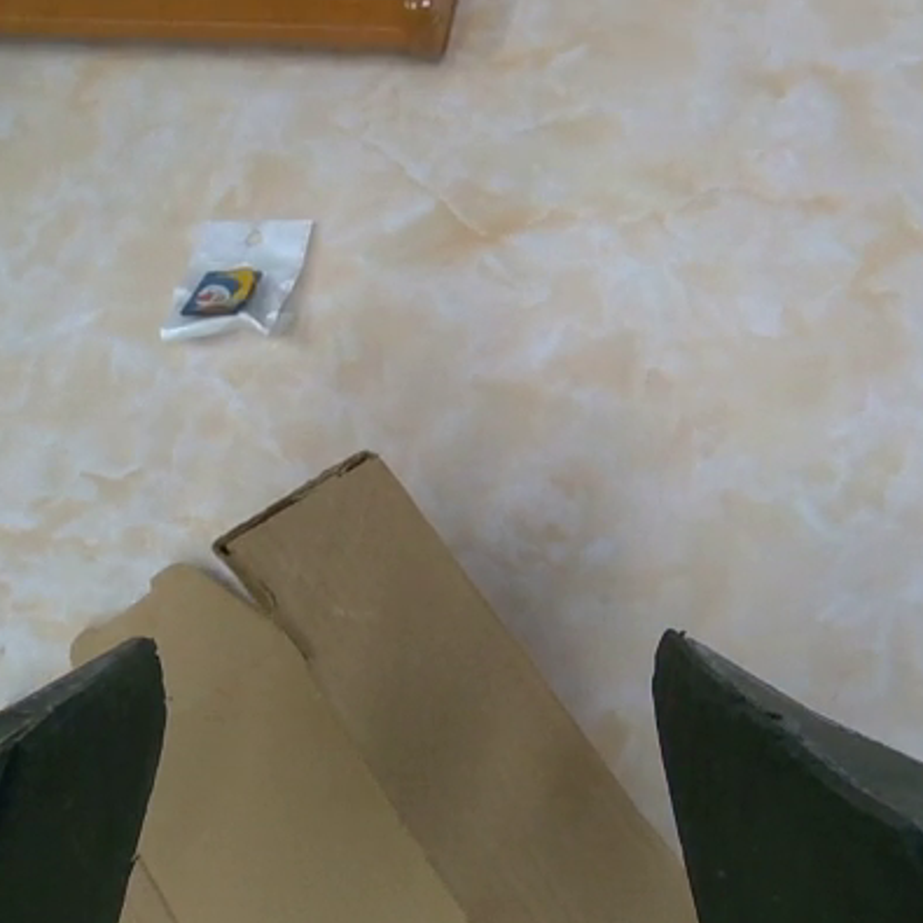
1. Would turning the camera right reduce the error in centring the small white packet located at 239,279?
No
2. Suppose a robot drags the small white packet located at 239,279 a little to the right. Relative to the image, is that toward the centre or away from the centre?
Toward the centre
